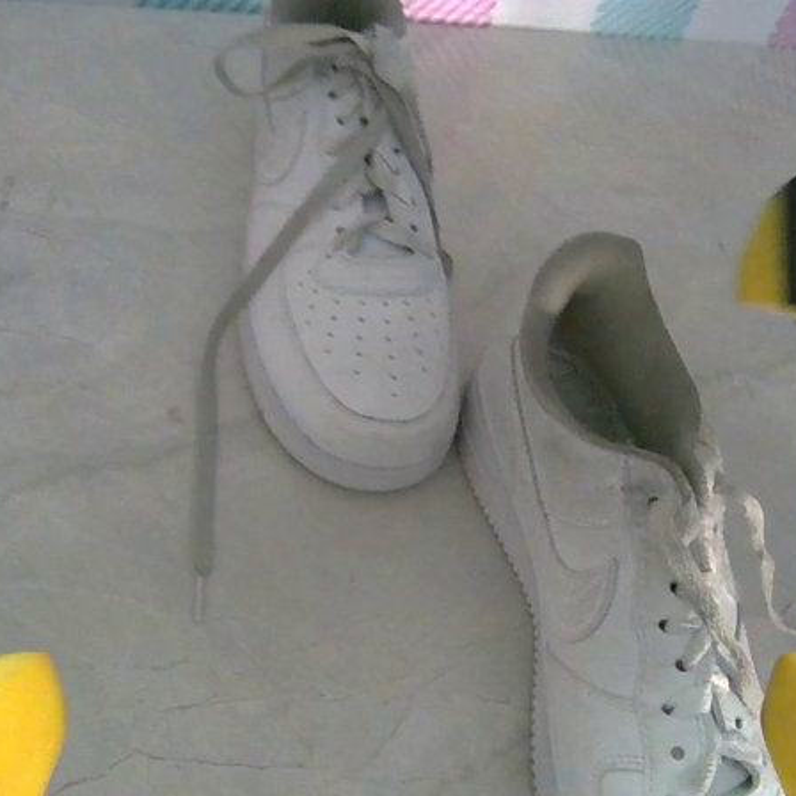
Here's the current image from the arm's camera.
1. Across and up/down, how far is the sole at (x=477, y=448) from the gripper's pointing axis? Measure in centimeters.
3.0 cm to the right, then 7.3 cm down
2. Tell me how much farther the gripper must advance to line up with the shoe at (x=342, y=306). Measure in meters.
about 0.218 m
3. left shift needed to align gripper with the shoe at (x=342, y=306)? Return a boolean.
true
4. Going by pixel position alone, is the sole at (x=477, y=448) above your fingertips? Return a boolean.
true
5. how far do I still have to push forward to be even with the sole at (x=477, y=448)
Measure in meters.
about 0.209 m
